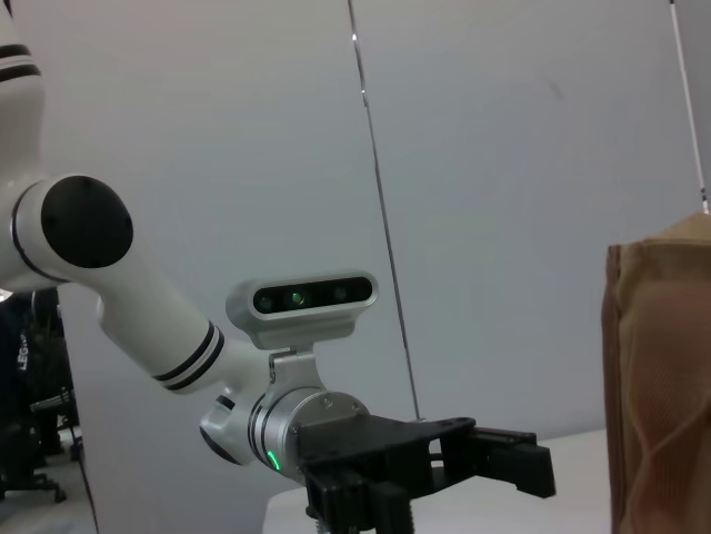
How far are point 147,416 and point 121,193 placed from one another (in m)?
0.259

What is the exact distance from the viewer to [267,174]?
791 mm

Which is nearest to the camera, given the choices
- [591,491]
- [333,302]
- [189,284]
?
[333,302]

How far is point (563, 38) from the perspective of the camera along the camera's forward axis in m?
0.821

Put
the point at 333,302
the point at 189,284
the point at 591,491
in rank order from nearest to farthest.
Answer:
the point at 333,302
the point at 591,491
the point at 189,284

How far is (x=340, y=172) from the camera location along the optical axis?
2.618 feet

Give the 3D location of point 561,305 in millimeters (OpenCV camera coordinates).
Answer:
(242, 45, 823)

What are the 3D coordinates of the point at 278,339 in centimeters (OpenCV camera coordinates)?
(-3.7, 3.1, 29.2)

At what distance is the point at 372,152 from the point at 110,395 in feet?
1.359

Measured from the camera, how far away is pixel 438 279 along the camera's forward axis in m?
0.811

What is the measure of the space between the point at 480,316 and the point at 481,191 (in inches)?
5.94

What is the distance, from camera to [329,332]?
0.300m

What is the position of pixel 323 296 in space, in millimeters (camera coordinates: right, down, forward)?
(-17, 12, 286)

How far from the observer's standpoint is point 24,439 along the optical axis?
3207 mm

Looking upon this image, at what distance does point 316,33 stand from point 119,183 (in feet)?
0.942

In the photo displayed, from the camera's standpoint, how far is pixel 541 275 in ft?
2.691

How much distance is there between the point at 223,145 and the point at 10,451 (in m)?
3.013

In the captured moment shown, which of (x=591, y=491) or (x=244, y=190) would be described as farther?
(x=244, y=190)

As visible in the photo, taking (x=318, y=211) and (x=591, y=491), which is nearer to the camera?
(x=591, y=491)

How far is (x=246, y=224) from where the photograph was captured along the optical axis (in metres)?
0.788

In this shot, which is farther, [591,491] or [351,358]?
[351,358]

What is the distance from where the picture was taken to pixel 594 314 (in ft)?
2.707

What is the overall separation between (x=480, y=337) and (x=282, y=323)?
0.566 m
